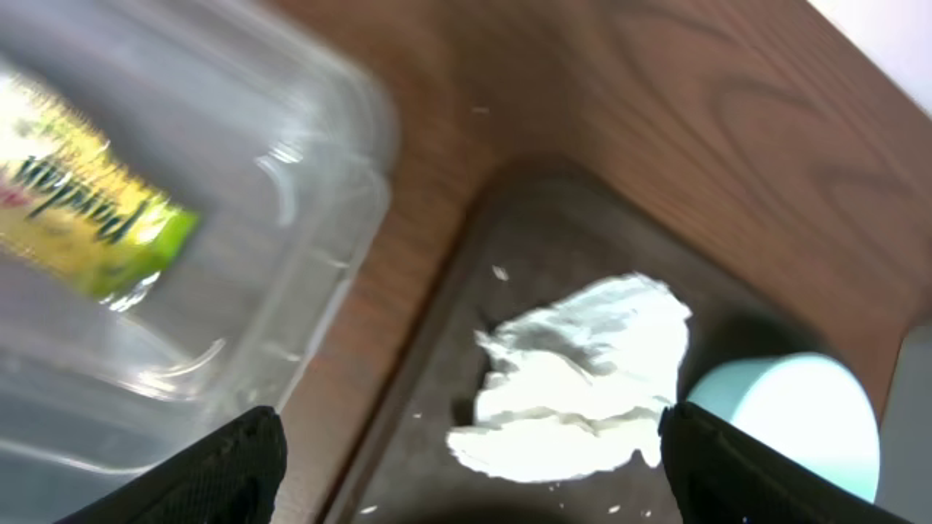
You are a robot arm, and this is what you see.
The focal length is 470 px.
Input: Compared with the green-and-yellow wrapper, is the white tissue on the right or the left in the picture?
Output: Right.
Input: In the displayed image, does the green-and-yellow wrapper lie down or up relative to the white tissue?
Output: Up.
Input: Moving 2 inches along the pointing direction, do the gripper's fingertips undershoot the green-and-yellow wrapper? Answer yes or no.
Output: Yes.
